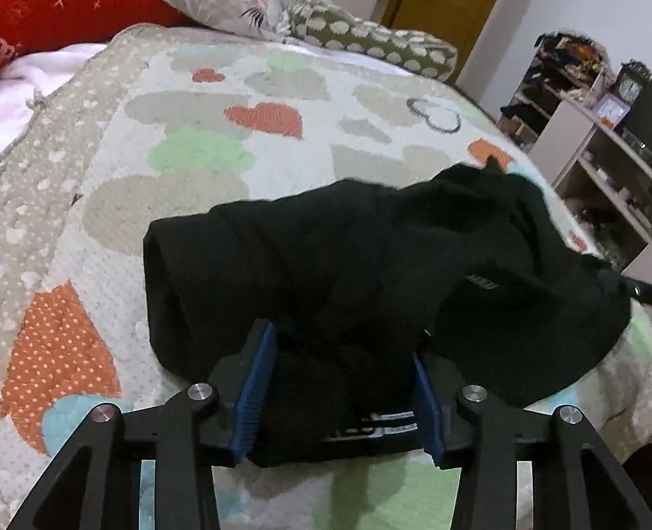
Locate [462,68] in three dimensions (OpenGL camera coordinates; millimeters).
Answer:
(1362, 1963, -2744)

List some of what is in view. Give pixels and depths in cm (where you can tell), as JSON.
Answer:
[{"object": "red pillow", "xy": [13, 19]}, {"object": "quilt", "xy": [187, 156], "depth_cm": 26.4}, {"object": "black pants", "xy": [372, 275]}]

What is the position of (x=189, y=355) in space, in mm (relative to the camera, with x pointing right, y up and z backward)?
(-60, -41, -137)

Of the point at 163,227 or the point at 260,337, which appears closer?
the point at 260,337

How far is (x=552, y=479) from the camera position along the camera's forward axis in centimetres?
5.2

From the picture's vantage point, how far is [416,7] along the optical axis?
218.9 cm

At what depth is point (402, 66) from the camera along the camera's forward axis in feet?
2.243

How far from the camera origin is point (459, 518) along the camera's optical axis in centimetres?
4.8

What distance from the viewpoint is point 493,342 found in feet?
0.629

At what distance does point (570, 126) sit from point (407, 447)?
74.05 inches

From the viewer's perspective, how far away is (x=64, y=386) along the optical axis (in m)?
0.115

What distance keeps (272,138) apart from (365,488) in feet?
1.005

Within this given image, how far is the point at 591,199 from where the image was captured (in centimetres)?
139.2

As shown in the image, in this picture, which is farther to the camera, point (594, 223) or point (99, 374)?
point (594, 223)

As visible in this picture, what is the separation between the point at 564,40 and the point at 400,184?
224.9cm

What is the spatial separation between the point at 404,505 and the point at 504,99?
307.4 cm

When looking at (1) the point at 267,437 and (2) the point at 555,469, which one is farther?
(1) the point at 267,437

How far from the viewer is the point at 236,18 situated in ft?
1.676
